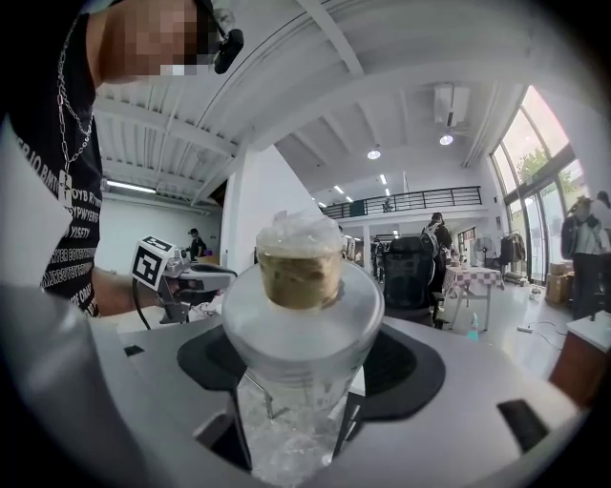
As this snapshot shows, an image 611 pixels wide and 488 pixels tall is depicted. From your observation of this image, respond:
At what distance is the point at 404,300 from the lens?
1.23 m

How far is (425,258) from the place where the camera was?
46.58 inches

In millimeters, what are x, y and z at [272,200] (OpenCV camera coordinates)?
(-744, -916, 3044)

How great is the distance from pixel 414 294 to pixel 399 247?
51.7 centimetres

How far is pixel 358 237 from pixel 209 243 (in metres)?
6.19

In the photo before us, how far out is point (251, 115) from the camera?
137.9 centimetres

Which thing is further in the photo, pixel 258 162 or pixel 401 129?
pixel 401 129

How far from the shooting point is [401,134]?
14.650 ft

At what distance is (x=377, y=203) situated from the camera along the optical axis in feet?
20.48

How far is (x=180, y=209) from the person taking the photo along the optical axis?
138.05 inches

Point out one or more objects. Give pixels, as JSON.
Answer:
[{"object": "bottle", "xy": [298, 314]}]

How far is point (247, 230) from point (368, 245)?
224.85 inches

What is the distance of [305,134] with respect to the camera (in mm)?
5372

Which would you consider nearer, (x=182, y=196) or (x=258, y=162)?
(x=258, y=162)

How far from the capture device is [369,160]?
603.0 cm

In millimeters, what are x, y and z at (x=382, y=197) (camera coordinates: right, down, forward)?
(3534, -2081, 6107)

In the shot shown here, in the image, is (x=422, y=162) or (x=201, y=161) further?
(x=422, y=162)

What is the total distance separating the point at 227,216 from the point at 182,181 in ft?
5.84
